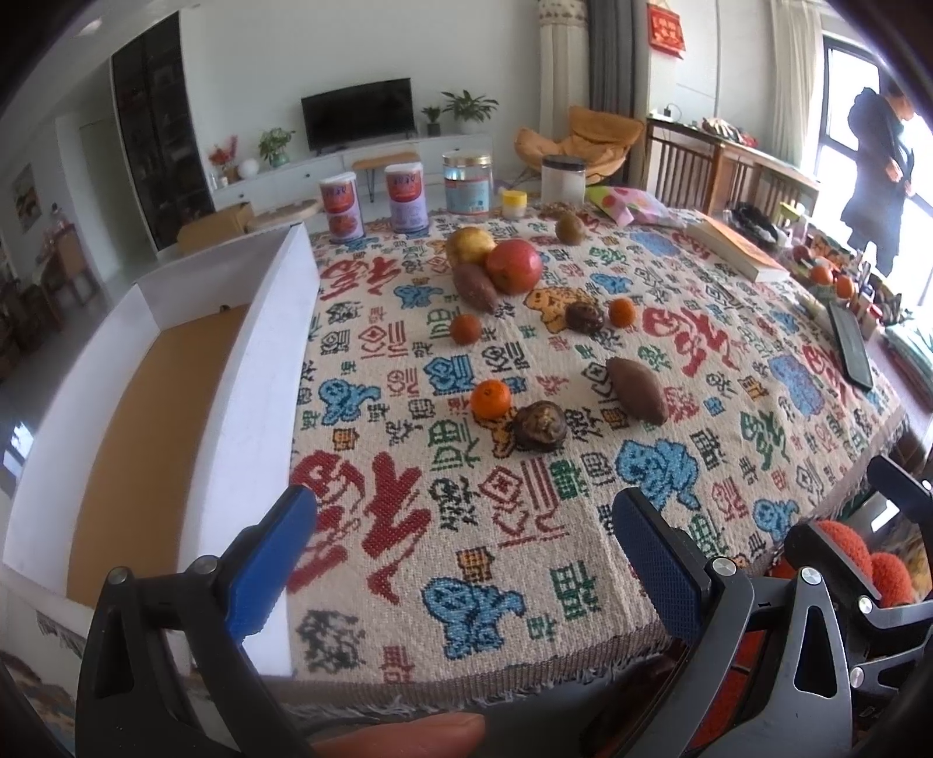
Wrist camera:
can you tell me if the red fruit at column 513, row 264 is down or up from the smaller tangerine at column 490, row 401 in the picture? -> up
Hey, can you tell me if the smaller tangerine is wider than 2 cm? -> yes
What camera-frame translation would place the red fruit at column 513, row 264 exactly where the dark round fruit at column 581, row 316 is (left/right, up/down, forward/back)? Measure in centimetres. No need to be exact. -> right by 7 cm / down by 6 cm / back by 3 cm
